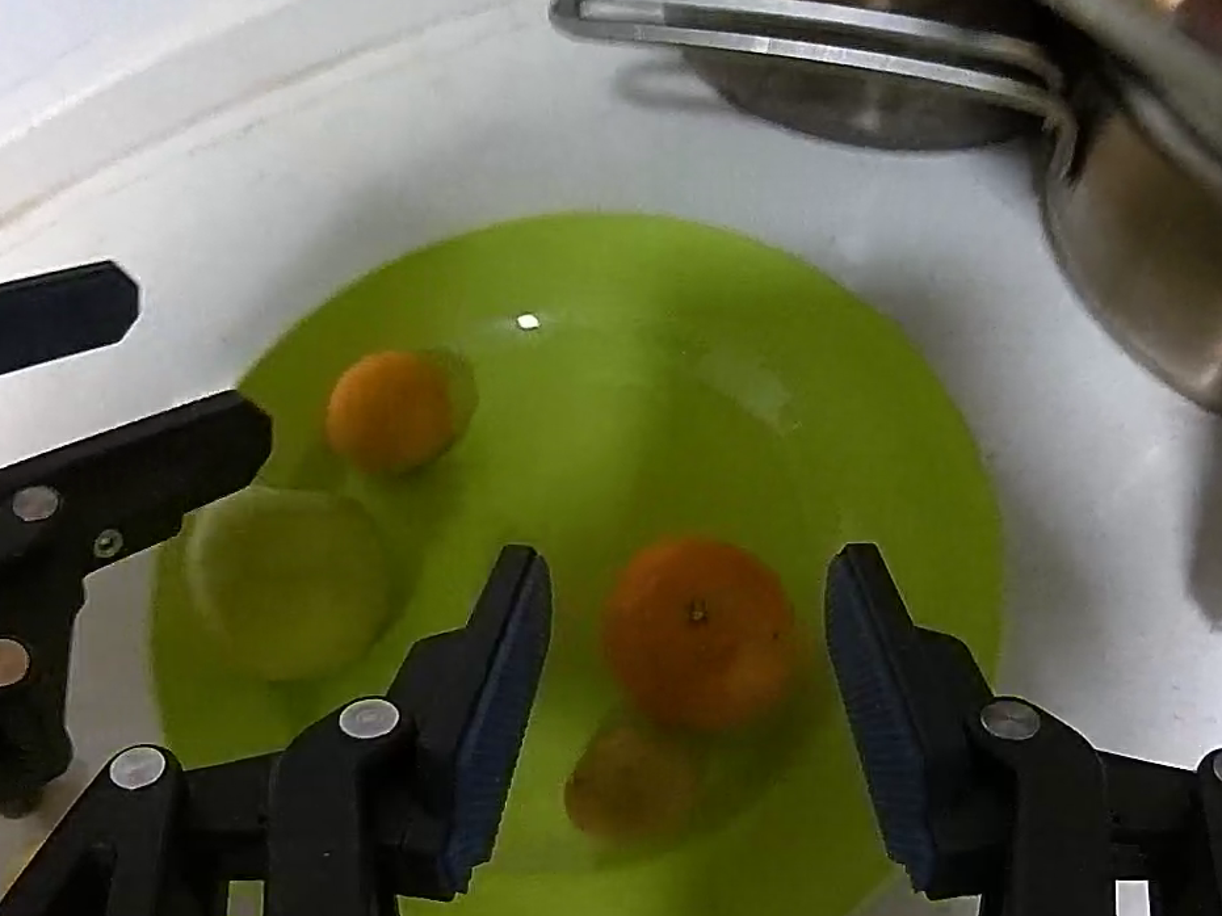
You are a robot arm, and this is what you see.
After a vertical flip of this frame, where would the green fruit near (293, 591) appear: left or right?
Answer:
Left
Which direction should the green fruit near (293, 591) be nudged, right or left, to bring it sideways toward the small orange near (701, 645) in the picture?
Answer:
Right
